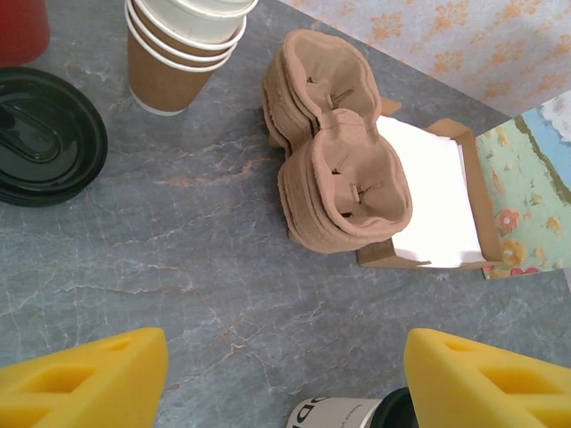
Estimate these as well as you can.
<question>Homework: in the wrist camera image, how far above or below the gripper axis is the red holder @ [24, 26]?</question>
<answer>86 mm up</answer>
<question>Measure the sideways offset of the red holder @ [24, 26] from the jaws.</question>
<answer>206 mm left</answer>
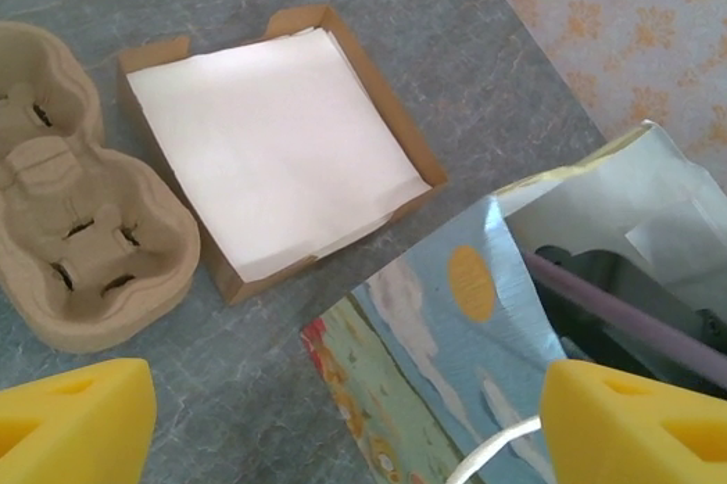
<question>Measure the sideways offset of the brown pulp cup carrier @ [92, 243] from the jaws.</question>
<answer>165 mm left</answer>
